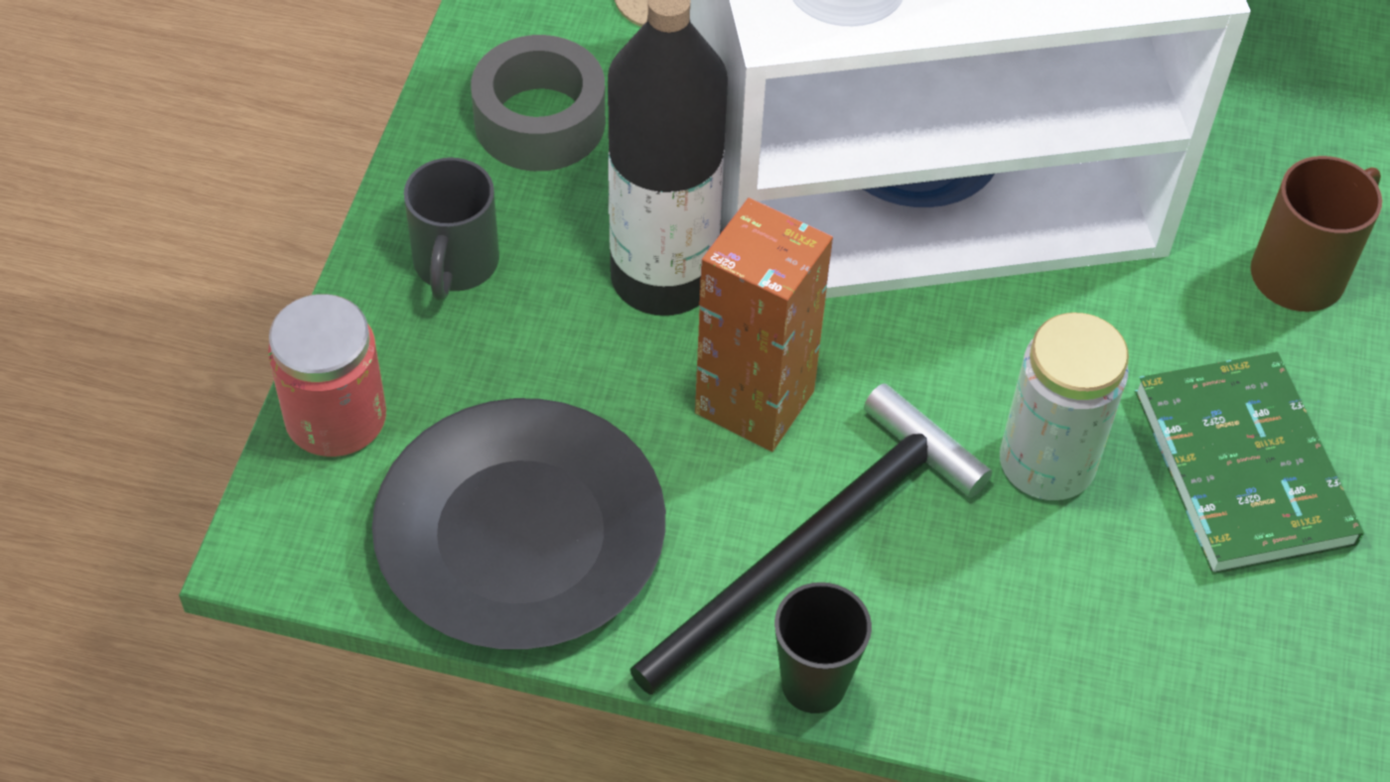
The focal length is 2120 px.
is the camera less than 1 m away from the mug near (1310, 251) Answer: no
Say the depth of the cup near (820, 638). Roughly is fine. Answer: 1.5 m
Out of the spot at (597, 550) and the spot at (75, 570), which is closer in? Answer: the spot at (597, 550)
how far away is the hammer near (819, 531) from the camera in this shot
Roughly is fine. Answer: 1.6 m
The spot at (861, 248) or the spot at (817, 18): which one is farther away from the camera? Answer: the spot at (861, 248)
